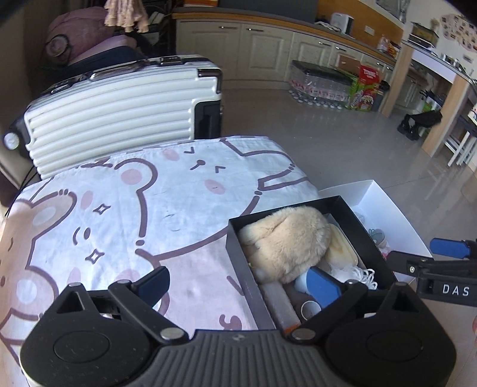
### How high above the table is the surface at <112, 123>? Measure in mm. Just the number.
86

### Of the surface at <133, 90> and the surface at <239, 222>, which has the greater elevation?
surface at <133, 90>

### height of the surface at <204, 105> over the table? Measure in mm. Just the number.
90

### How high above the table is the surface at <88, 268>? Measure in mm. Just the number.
0

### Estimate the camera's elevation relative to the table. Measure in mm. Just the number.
297

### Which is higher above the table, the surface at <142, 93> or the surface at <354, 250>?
surface at <142, 93>

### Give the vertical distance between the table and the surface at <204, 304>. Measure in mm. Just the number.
0

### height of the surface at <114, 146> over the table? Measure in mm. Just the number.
28

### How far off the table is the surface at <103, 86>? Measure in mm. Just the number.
175

